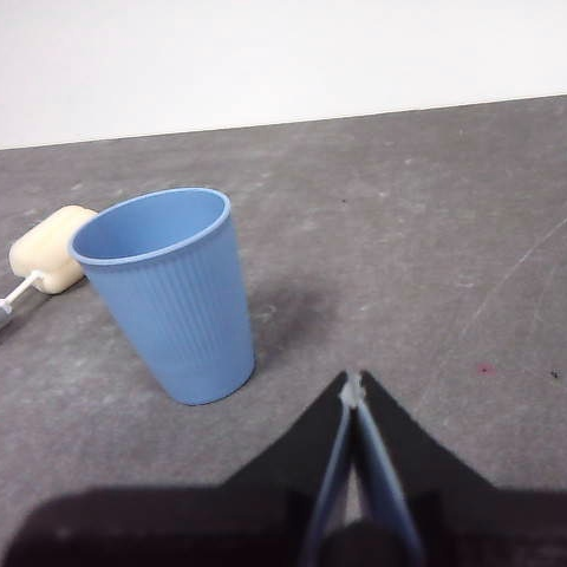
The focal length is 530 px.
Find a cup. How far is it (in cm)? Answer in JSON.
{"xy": [174, 297], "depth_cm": 26.3}
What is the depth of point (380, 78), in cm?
71.4
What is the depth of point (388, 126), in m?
0.69
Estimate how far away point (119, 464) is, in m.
0.28
